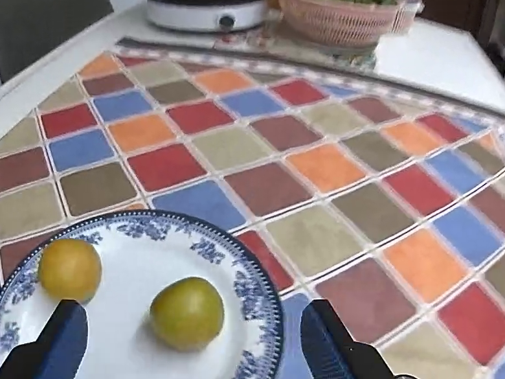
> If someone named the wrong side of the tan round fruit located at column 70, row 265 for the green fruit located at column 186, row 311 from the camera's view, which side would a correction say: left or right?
Right
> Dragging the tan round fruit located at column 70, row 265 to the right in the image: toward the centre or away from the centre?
Toward the centre
